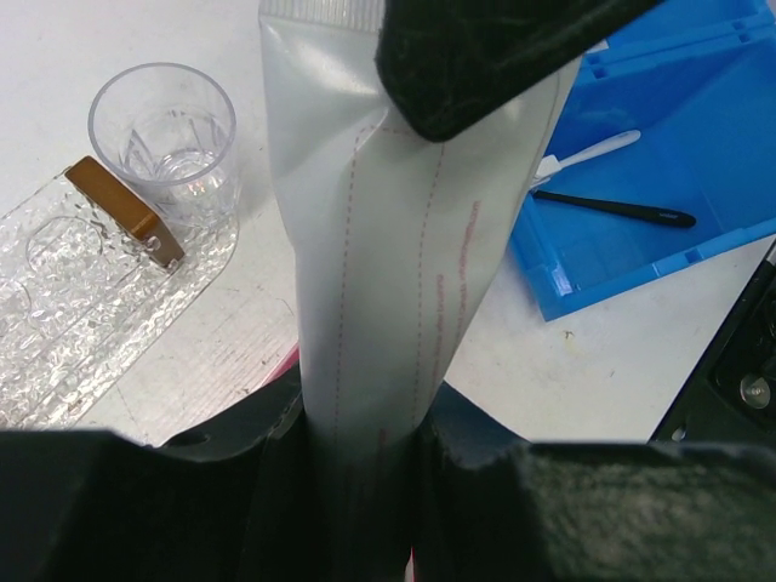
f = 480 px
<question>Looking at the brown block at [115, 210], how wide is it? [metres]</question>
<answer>About 0.019 m across.</answer>
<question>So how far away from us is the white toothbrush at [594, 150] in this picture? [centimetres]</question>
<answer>About 40.8 cm from the camera.</answer>
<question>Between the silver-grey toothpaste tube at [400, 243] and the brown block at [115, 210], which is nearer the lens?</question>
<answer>The silver-grey toothpaste tube is in front.</answer>
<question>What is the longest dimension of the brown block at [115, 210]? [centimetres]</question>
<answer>It comes to about 9.0 cm.</answer>
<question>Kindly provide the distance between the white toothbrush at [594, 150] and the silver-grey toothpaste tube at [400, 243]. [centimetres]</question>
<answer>Somewhere around 39.4 cm.</answer>
